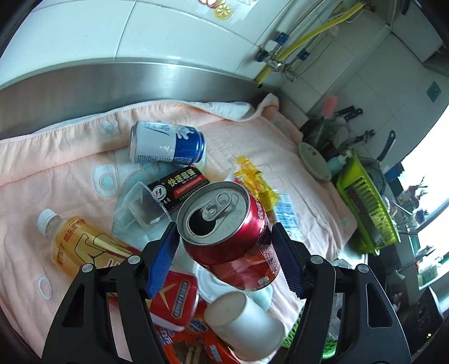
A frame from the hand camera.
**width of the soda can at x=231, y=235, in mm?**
The soda can at x=231, y=235: about 56 mm.

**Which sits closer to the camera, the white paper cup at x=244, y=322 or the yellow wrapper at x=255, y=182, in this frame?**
It's the white paper cup.

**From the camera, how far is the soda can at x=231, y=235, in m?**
Its depth is about 0.093 m.

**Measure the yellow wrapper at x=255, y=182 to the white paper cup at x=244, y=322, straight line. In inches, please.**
It comes to 8.3 in.

